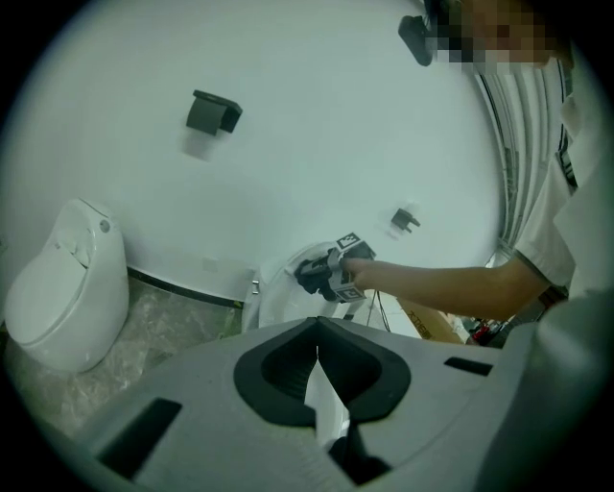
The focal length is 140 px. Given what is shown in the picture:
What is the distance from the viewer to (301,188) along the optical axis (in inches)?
25.18

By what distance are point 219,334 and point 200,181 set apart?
789 mm

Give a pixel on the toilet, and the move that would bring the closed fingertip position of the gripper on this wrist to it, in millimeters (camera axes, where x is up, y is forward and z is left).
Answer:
[273, 302], offset (-138, 365, 142)

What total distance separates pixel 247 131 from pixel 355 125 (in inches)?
18.26

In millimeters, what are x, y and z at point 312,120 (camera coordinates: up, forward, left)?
(522, 490, 2)

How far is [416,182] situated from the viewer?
30.07 inches

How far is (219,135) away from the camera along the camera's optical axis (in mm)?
430

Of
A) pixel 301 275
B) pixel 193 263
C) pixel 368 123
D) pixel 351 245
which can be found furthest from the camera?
pixel 193 263

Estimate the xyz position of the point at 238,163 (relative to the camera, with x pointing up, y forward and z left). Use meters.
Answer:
(0.341, 0.513, 0.306)

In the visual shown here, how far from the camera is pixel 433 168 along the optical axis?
736mm

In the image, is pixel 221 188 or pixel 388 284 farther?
pixel 221 188

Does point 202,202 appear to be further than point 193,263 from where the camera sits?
No

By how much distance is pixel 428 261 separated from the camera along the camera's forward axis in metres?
1.28

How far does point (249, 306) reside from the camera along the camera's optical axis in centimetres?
52.5

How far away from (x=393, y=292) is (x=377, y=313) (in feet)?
2.64

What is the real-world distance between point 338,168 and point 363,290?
568 mm

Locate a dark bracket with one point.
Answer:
(212, 111)

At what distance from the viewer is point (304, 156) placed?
56.5 cm

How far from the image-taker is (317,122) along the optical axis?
1.636 ft
